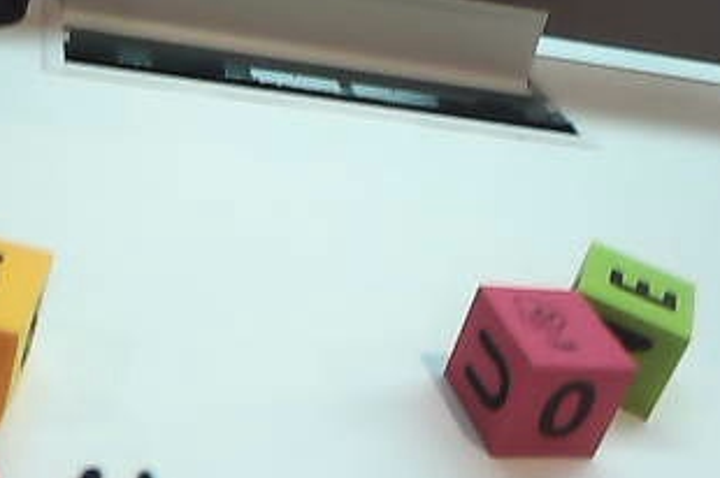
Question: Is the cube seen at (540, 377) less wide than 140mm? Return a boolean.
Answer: true

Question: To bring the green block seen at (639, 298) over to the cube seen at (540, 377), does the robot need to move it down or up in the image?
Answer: down

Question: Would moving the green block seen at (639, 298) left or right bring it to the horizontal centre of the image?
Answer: left

